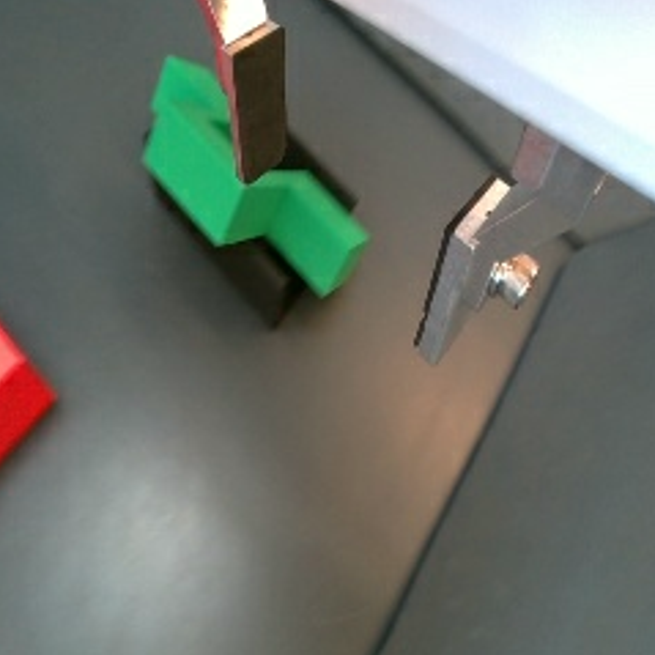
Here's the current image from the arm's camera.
- Between the spot at pixel 574,64 and the spot at pixel 497,105, which is at greater depth? Return JSON.
- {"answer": "spot at pixel 497,105"}
- Between the spot at pixel 387,261 and the spot at pixel 401,461, which is at greater depth? Return JSON.
- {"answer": "spot at pixel 387,261"}
- At what distance from the camera does the spot at pixel 141,6 appear? Measure in centimeters. Return JSON.
- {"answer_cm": 37.1}
- Guess how far the spot at pixel 349,165 is from the lens. Measure in centimeters. Return JSON.
- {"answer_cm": 36.1}
- What is the depth value of the spot at pixel 437,110? Measure in centimeters. Return JSON.
- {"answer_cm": 40.4}
- Measure the straight-line distance from the spot at pixel 574,64 to the spot at pixel 437,110. Measure in centimeters. Return JSON.
- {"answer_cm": 36.9}
